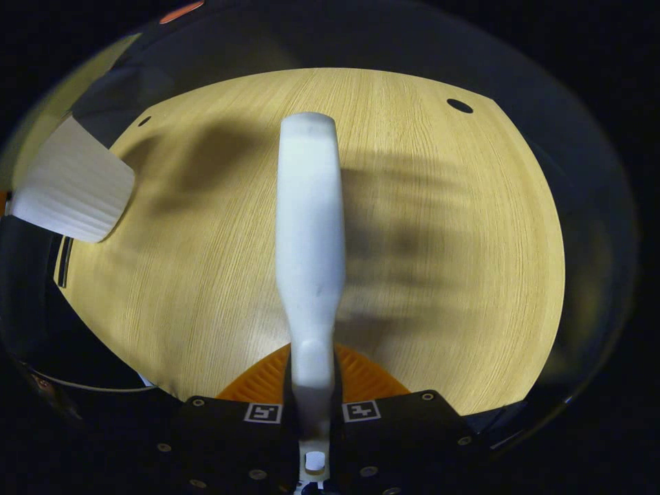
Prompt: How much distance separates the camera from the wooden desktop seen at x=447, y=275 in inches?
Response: 6.9 in

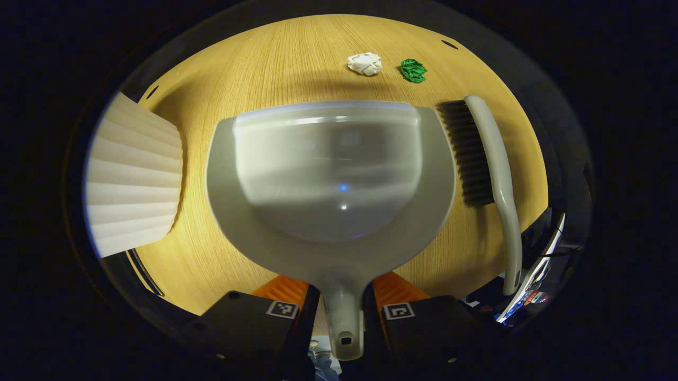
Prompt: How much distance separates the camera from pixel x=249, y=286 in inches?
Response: 5.5 in

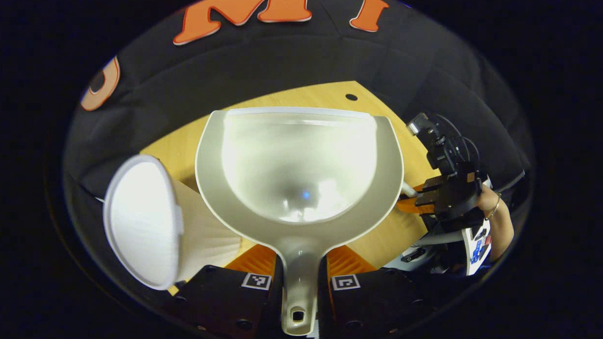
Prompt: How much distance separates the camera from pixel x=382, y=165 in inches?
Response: 5.8 in

